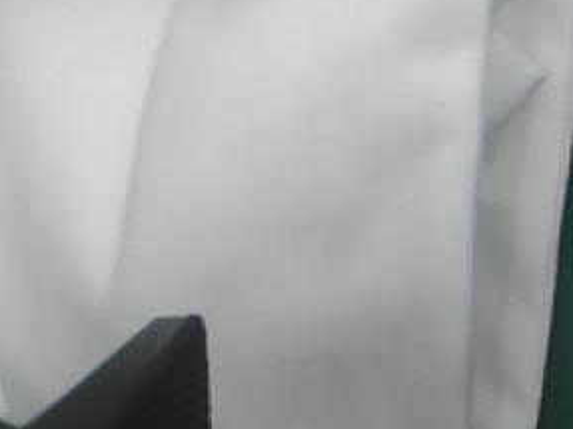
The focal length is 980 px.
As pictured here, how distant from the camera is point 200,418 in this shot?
0.402 feet

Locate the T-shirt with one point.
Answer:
(176, 58)

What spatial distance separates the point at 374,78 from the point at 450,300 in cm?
3.8

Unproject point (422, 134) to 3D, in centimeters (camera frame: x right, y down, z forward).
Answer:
(2.1, -1.3, 15.5)

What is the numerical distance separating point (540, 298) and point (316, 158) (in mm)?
57

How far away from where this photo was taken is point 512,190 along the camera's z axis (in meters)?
0.188

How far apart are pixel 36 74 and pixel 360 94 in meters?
0.082

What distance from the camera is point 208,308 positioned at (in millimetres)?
177

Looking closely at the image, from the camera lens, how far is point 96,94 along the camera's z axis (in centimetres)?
20.2

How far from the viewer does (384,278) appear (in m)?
0.163

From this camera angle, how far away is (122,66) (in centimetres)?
20.0

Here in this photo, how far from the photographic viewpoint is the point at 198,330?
120 mm

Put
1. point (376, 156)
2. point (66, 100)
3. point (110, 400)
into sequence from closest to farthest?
1. point (110, 400)
2. point (376, 156)
3. point (66, 100)

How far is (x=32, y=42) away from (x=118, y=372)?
4.73 inches

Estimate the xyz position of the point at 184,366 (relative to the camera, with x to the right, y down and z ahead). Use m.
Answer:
(-0.011, 0.017, 0.113)

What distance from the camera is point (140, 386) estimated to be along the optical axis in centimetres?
10.2

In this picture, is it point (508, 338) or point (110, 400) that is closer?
point (110, 400)
